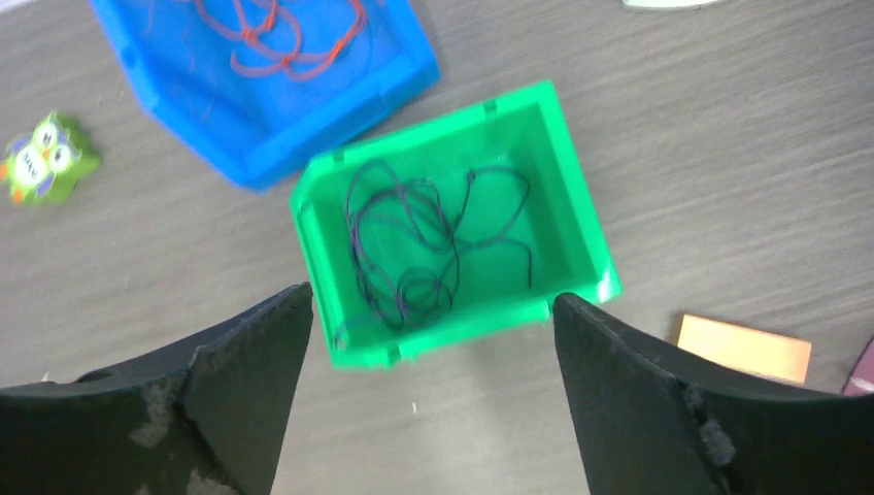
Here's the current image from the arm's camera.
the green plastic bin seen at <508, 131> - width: 0.120 meters.
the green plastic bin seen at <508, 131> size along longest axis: 0.178 meters.
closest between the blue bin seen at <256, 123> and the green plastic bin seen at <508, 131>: The green plastic bin.
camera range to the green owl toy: 0.350 meters.
